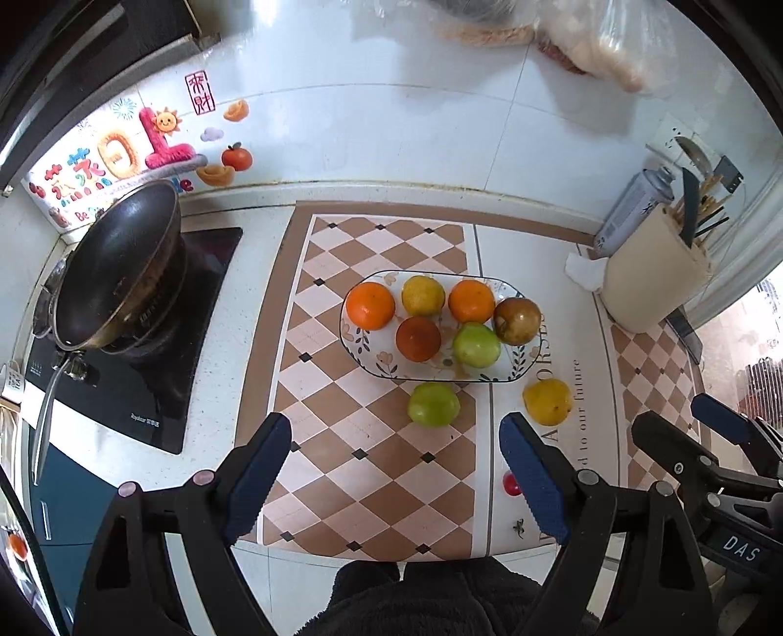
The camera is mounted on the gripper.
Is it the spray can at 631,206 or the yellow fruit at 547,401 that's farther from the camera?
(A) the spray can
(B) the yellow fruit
A
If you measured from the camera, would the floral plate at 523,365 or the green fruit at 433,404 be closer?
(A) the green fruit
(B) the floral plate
A
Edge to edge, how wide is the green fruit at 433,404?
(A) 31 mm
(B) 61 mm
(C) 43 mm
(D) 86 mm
B
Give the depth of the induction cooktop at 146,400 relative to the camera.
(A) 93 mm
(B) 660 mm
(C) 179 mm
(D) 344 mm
D
